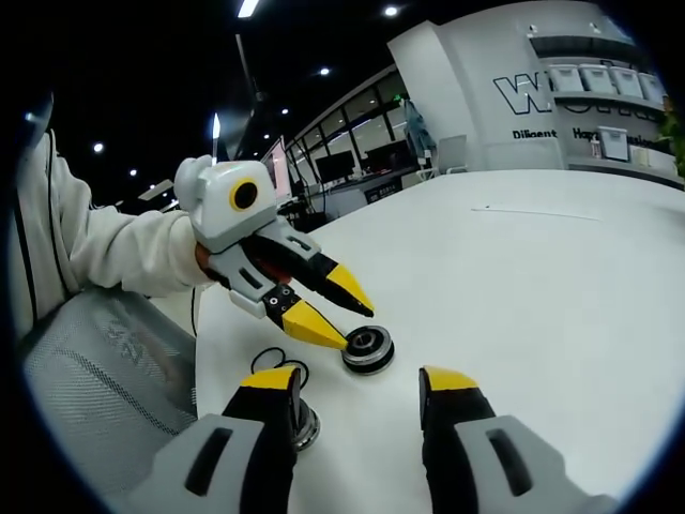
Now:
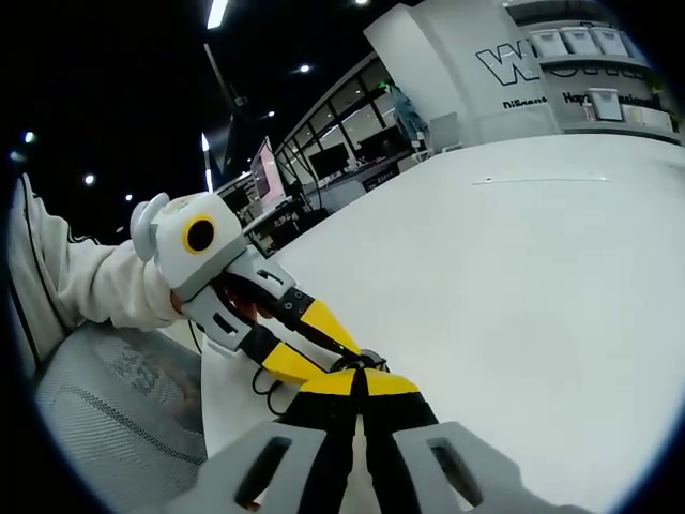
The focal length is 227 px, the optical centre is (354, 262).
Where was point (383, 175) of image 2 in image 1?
[386, 187]
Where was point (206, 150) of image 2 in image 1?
[215, 139]
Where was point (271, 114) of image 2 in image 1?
[284, 111]
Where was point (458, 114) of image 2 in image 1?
[468, 137]
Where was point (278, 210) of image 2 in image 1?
[283, 209]
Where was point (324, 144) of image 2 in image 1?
[332, 148]
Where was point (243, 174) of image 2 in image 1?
hidden
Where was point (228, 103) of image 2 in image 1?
[250, 96]
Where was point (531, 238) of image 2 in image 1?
[522, 262]
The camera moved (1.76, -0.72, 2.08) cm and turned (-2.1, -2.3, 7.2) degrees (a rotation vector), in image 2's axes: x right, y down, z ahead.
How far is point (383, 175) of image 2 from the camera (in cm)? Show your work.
Same point in image 1: (386, 187)
Lens distortion: small
With the camera's turn undone = (386, 187) rotated by (2.1, 2.3, -7.2) degrees = (385, 173)
Disparity in x = 385 - 383 = 2 px, too small to triangulate
Estimated depth ≈ 220.6 cm
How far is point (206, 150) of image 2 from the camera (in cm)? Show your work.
Same point in image 1: (215, 139)
Lens distortion: too large to triangulate
Estimated depth ≈ 299.2 cm
